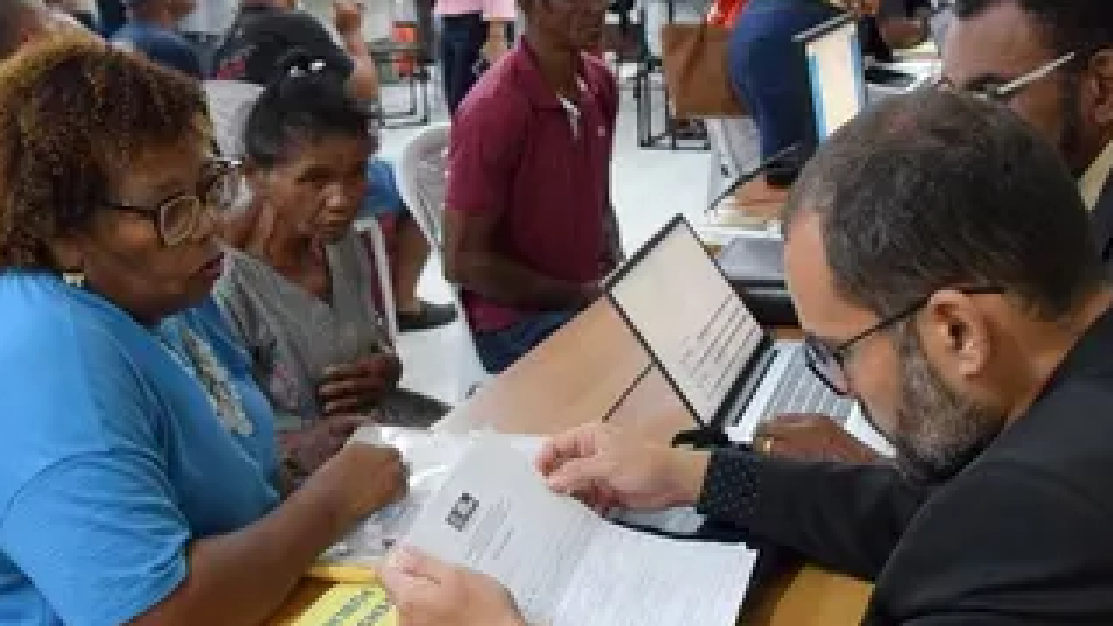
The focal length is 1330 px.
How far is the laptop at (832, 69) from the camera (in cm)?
262.7
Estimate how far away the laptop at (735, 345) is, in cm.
167.6
